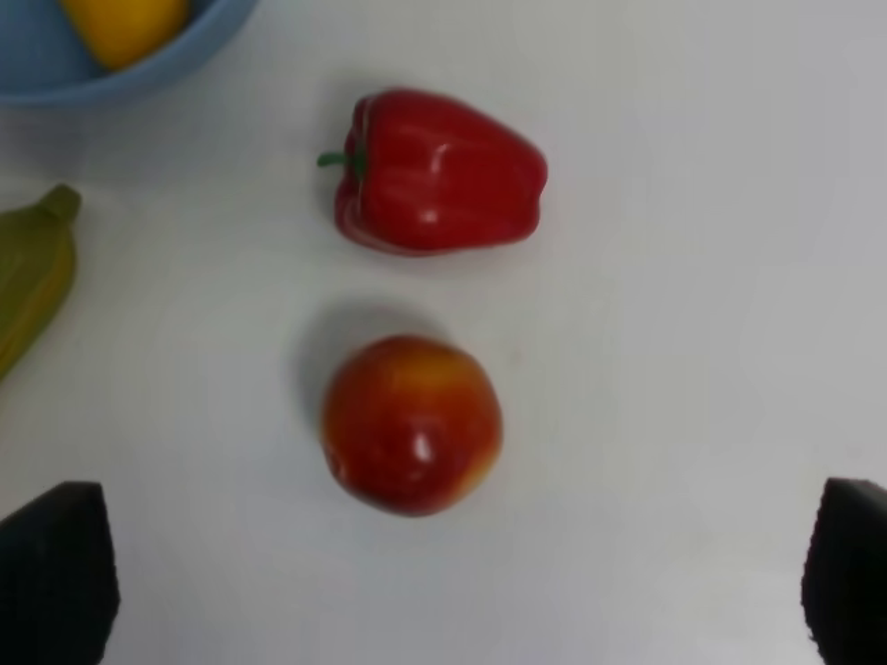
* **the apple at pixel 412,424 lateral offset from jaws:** left: 0.6 inches
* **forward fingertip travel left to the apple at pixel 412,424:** 7.2 inches
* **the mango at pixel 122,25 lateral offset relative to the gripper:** left: 5.3 inches
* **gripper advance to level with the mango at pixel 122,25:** 10.6 inches
